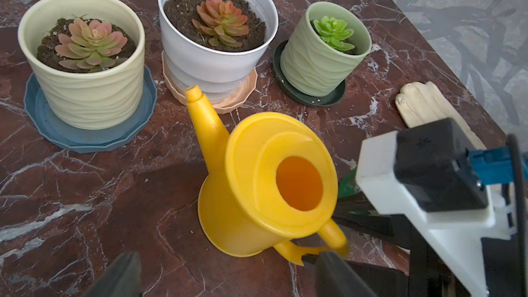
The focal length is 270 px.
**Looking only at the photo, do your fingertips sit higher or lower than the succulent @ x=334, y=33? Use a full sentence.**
The fingertips are lower in the photo.

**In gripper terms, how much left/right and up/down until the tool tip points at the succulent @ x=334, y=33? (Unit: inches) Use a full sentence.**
Along its own axes, the gripper should go toward the succulent @ x=334, y=33 by 5.9 inches right and 0.5 inches up.

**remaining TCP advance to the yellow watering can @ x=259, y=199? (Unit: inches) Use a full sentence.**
To be level with the yellow watering can @ x=259, y=199, the gripper must still advance 3.1 inches.

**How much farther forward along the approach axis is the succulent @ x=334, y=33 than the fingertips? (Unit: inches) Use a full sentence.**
The succulent @ x=334, y=33 lies ahead of the gripper tips, along the gripper axis, by 12.5 inches.

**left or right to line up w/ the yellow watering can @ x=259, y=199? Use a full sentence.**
To reach the yellow watering can @ x=259, y=199, the hand has to go right.

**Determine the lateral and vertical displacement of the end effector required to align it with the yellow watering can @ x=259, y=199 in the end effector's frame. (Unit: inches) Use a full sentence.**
Aligning the claw with the yellow watering can @ x=259, y=199 in the tool frame takes 0.9 inches right and 1.8 inches down.

